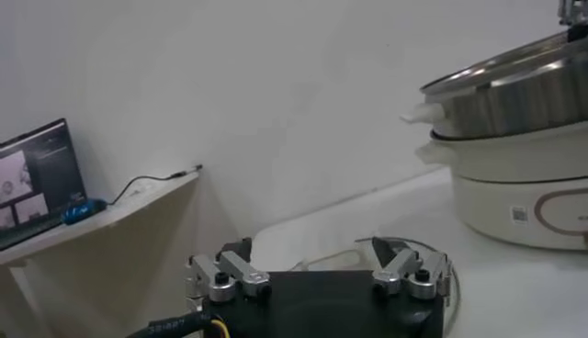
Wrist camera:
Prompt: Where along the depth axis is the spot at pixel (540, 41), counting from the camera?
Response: Somewhere near 480 millimeters.

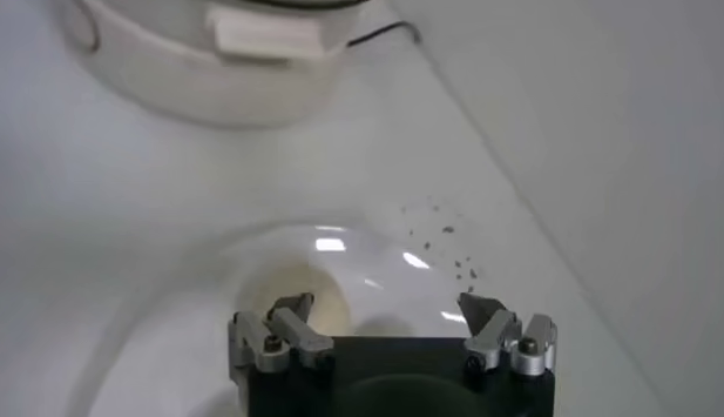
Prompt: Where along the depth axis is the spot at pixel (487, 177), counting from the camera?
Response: Somewhere near 511 millimeters.

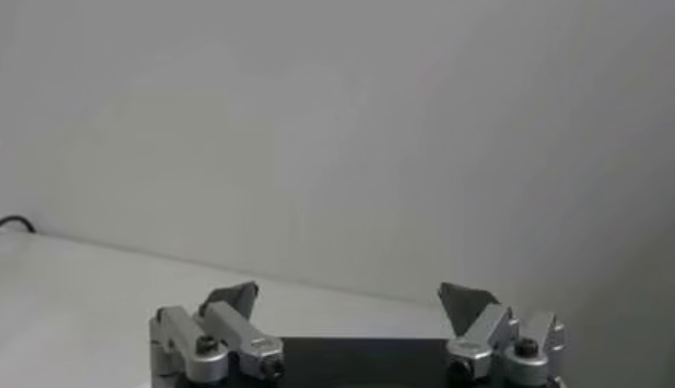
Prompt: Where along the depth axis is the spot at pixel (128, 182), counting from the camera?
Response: Somewhere near 607 millimeters.

